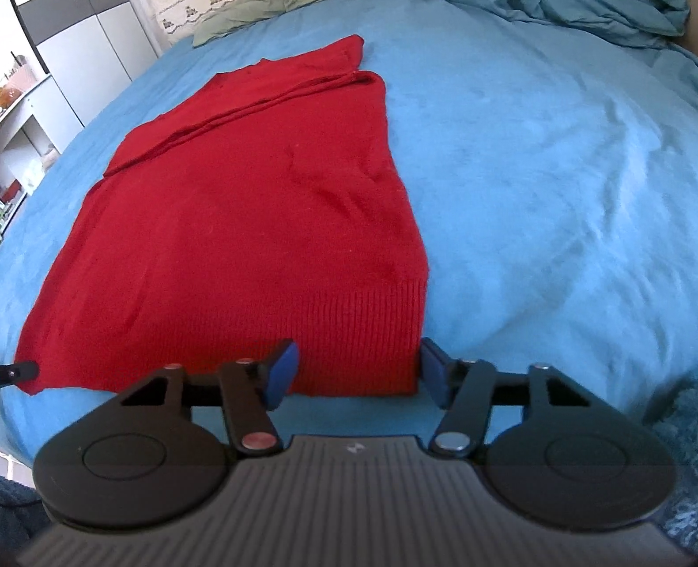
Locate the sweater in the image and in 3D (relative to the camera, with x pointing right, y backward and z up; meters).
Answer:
(243, 226), at (-0.068, -0.202, 0.037)

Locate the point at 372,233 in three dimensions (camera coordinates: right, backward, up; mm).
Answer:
(12, -168, 26)

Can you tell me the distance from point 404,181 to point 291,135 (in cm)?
13.6

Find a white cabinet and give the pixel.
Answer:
[85, 44]

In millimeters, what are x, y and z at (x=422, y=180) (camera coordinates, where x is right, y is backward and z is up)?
(47, -202, 67)

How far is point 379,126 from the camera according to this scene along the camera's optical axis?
9.76 inches

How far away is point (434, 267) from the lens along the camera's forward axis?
0.162 m

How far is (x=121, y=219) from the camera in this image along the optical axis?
30.1cm

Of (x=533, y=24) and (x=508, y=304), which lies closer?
(x=508, y=304)

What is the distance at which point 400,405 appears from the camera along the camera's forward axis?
12.8 cm

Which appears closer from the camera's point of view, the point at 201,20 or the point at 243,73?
the point at 243,73

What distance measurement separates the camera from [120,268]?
224 millimetres

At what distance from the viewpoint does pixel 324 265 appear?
0.163 meters

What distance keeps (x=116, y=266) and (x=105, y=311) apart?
0.156 feet

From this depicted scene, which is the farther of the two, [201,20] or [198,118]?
[201,20]

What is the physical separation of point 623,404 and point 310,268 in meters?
0.172

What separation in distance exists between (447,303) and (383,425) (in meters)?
0.063

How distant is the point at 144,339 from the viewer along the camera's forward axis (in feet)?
0.570

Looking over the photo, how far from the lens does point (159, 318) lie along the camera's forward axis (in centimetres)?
18.3
